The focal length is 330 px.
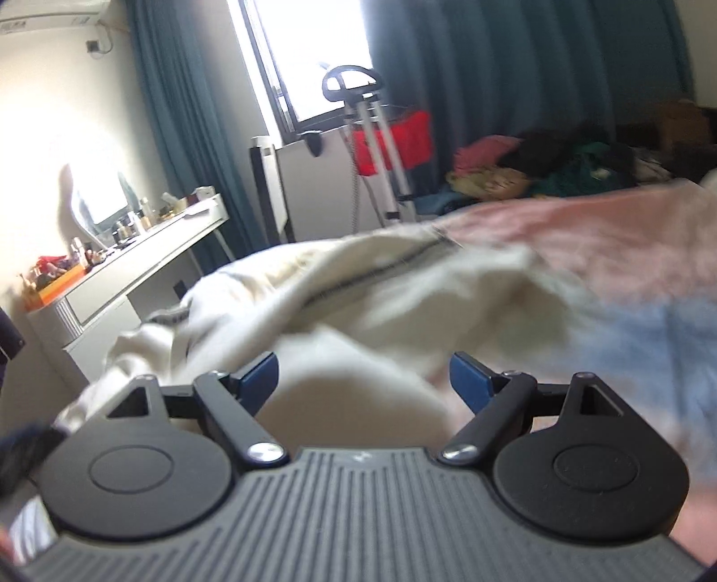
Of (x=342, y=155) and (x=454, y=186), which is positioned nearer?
(x=454, y=186)

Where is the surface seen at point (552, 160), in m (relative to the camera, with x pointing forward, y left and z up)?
(1.034, -0.689, 0.441)

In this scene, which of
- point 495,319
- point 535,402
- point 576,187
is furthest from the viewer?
point 576,187

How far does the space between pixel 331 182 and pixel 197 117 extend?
0.97 m

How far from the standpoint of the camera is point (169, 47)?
1478 millimetres

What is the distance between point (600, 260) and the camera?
37.1 cm

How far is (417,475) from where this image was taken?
5.1 cm

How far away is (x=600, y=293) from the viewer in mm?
329

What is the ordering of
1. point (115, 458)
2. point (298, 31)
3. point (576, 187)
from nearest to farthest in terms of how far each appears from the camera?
point (115, 458)
point (576, 187)
point (298, 31)

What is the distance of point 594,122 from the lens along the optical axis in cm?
116.9

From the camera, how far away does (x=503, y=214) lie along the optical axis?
0.52 meters

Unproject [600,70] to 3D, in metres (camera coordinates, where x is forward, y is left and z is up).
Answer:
(1.032, -1.107, 0.989)

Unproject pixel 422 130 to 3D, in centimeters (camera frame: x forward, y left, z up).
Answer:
(113.5, -21.1, 55.3)

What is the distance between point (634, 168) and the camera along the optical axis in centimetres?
88.3

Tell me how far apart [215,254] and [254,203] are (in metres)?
0.41

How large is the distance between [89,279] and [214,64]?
1.47 meters

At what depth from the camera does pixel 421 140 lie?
1.15 meters

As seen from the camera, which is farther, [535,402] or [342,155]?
[342,155]

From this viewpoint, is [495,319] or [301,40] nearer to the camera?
[495,319]

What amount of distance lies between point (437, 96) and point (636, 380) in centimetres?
148.6

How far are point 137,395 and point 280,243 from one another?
1073 mm

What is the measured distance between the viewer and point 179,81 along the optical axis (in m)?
1.57

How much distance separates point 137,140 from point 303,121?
44.74 inches
